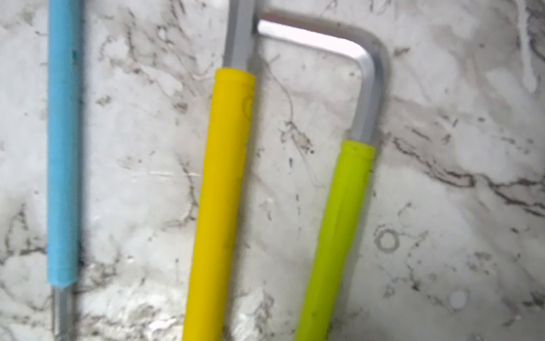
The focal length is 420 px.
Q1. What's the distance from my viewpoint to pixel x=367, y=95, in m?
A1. 0.099

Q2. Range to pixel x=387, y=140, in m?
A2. 0.099

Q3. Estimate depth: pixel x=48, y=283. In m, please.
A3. 0.117

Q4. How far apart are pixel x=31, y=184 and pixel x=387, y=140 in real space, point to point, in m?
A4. 0.092

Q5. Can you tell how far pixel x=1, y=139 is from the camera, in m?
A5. 0.122

